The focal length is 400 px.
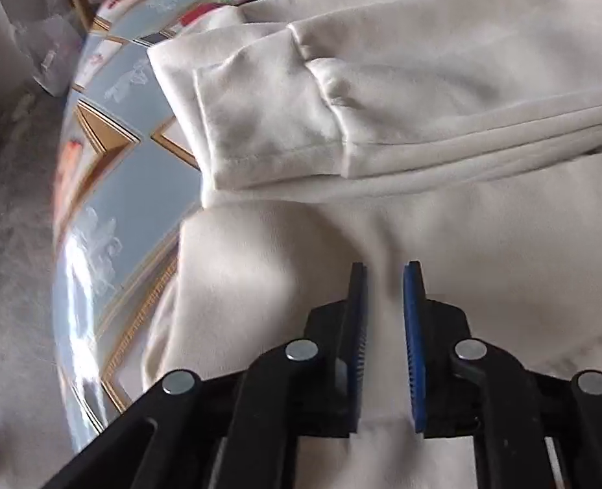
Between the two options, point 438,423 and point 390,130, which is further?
point 390,130

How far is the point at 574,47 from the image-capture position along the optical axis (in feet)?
0.668

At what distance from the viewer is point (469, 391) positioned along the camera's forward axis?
7.3 centimetres

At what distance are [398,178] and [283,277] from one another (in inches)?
2.94

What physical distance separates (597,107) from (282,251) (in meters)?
0.181

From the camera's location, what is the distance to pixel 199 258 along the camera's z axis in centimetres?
15.2

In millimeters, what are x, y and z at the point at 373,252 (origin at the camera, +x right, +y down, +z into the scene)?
(28, 3, 154)

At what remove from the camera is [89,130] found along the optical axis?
27.0 cm

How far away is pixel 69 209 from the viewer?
0.240 meters

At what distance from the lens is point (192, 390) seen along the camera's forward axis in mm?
76

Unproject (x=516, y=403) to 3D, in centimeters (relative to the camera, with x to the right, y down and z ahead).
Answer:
(3.6, 3.0, 6.0)

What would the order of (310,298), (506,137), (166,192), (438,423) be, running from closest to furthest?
(438,423), (310,298), (506,137), (166,192)

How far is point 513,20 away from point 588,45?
0.202 ft

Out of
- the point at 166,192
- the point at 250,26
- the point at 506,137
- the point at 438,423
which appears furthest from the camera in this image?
the point at 250,26

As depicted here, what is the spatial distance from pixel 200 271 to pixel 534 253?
5.26 inches

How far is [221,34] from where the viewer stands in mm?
255

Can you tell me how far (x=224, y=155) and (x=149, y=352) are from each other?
0.316 ft

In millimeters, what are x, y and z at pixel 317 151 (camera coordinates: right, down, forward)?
(7, -43, 180)

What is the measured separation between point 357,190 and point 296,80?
0.258 ft

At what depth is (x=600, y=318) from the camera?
0.124 metres

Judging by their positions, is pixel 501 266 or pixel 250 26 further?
pixel 250 26

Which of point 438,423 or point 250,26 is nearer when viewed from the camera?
point 438,423

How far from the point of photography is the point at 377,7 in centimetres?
23.5
